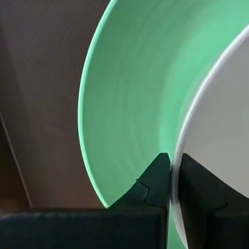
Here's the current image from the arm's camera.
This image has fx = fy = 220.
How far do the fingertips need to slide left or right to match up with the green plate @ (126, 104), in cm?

left: 3.1 cm

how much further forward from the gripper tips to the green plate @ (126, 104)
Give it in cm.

5.6 cm

